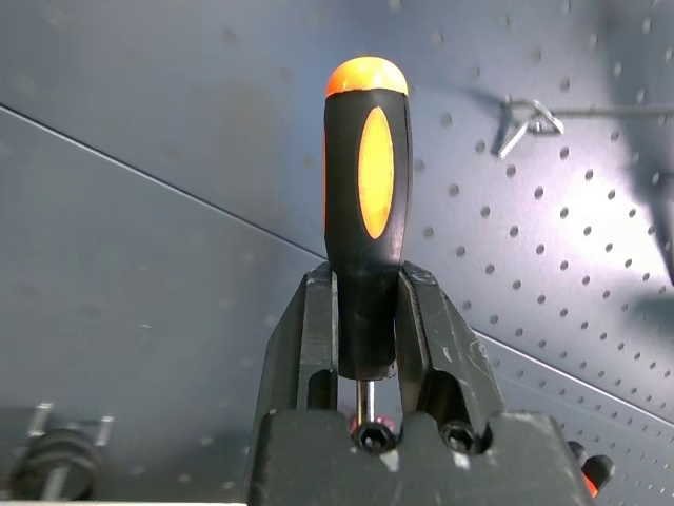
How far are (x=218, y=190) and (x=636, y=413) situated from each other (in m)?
0.378

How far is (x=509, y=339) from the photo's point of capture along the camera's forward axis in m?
0.263

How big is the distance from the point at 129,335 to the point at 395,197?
139mm

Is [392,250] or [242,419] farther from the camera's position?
[242,419]

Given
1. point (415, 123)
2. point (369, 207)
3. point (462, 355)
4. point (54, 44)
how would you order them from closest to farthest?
point (462, 355) → point (369, 207) → point (54, 44) → point (415, 123)

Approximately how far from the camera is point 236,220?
0.183 meters

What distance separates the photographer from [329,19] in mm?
170

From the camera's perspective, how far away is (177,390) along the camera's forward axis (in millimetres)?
199

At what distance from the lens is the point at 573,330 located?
0.280 meters

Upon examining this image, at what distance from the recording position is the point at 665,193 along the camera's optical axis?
0.876ft

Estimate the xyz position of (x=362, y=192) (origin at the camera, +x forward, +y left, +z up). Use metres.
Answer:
(0.106, -0.008, 0.016)

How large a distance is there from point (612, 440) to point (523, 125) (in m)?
0.290

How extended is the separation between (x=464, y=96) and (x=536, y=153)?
0.056m

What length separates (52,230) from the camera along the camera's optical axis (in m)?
0.161

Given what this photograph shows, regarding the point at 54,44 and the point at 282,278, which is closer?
the point at 54,44

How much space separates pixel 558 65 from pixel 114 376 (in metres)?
0.264

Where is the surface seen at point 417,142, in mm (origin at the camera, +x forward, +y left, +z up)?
(200, -41, 54)

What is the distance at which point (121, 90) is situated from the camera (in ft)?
0.505

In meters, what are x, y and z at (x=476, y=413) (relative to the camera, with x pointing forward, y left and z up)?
(0.070, -0.024, -0.027)

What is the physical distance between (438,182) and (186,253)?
0.126m

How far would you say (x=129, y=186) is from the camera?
165 mm

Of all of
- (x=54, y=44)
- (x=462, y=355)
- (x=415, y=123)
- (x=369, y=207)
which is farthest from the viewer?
(x=415, y=123)
